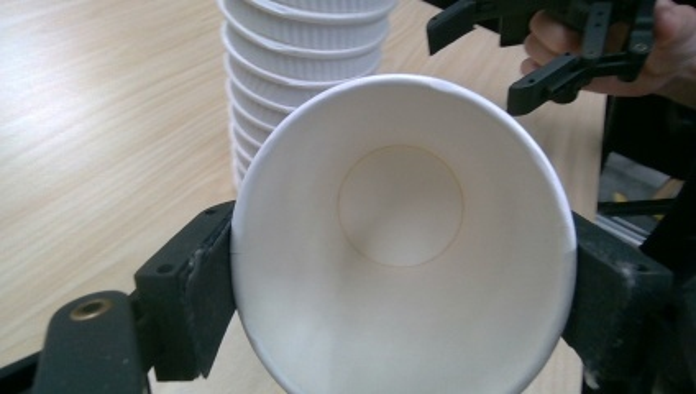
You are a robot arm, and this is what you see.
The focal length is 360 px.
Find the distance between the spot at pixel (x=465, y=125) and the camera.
8.4cm

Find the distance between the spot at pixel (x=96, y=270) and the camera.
19.2cm

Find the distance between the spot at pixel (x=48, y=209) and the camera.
20.8cm

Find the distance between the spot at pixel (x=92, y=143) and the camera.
24.5cm

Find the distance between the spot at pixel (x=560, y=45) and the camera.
23.9cm

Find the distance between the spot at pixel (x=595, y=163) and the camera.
35.2cm

